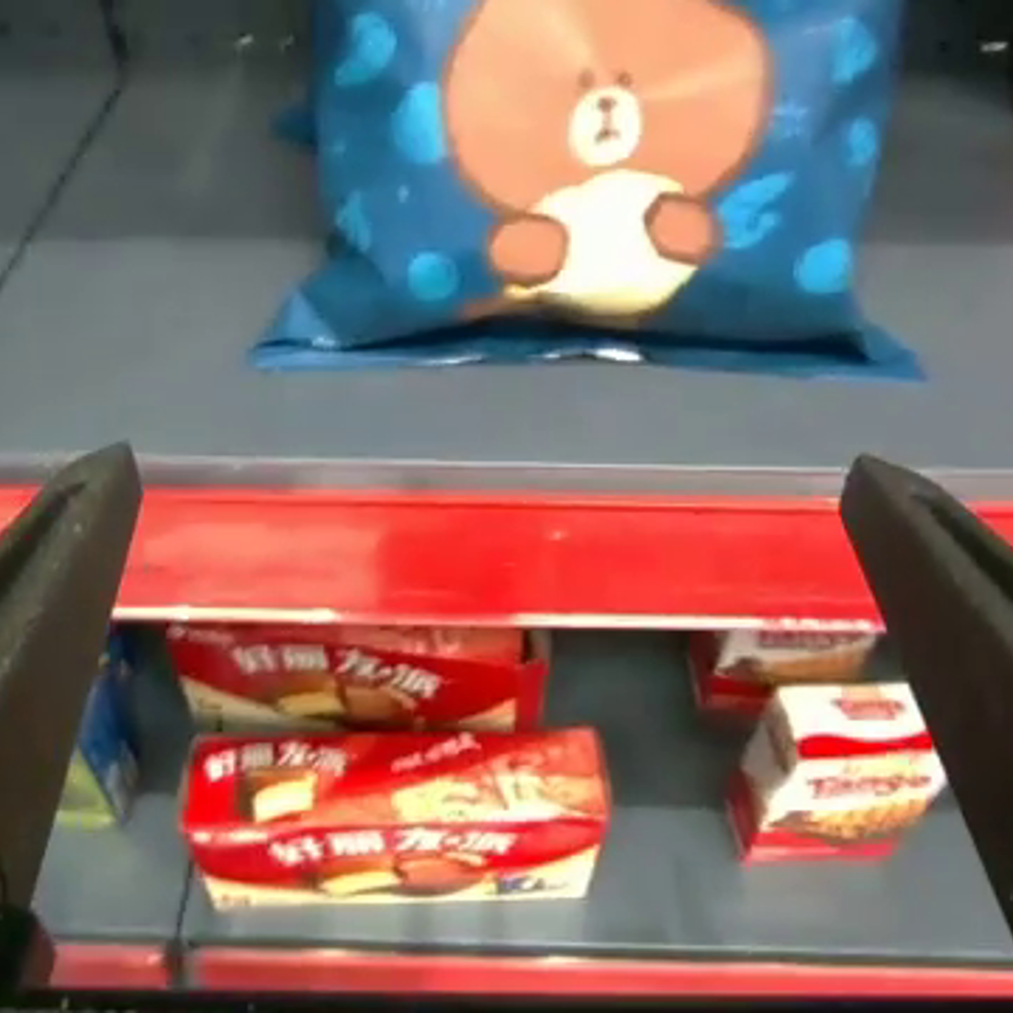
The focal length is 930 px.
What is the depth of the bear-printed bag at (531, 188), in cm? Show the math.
Real size ≈ 17.7 cm
Opposite edges: (322, 188), (870, 188)
Apparent size = 870 - 322 = 548 px
Distance from the camera = focal length × real size / apparent size = 930 × 17.7 / 548 = 30.0 cm
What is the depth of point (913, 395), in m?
0.297
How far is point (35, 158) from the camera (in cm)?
40.6
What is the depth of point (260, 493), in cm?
27.7
